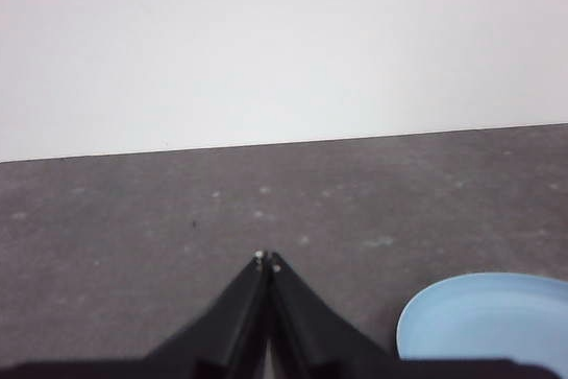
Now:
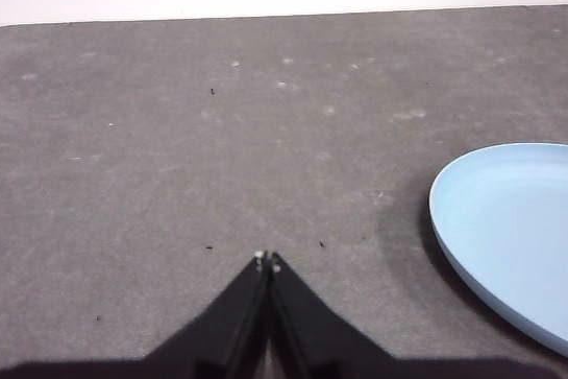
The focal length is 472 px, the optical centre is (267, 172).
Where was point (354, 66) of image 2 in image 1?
[326, 193]
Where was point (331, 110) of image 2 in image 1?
[306, 239]
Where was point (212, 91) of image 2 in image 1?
[194, 224]
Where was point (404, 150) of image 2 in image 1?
[374, 280]
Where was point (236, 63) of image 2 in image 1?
[216, 193]
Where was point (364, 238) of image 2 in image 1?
hidden
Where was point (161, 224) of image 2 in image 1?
hidden
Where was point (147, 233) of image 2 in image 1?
out of view
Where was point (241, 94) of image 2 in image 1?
[221, 226]
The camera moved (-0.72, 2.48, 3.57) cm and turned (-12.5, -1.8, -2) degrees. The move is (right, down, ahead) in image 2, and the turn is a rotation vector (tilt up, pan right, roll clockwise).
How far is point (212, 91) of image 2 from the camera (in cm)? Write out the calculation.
In image 1: (194, 224)
Lens distortion: small
Corrected for the turn = (194, 224) rotated by (12.5, 1.8, 2) degrees = (209, 118)
Disparity in y = 118 - 91 = 27 px
Pixels from centre = 118 - 172 = -54 px
Depth = (focal length * move down - pixels from centre * move ahead) / disparity = (472 * 2.48 - (-54) * 3.57) / 27 = (1170.56 - (-192.78)) / 27 = 1363.34 / 27 = 50.5 cm
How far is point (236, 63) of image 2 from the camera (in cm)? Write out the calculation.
In image 1: (216, 193)
Lens distortion: small
Corrected for the turn = (216, 193) rotated by (12.5, 1.8, 2) degrees = (231, 88)
Disparity in y = 88 - 63 = 25 px
Pixels from centre = 88 - 172 = -84 px
Depth = (focal length * move down - pixels from centre * move ahead) / disparity = (472 * 2.48 - (-84) * 3.57) / 25 = (1170.56 - (-299.88)) / 25 = 1470.44 / 25 = 58.8 cm
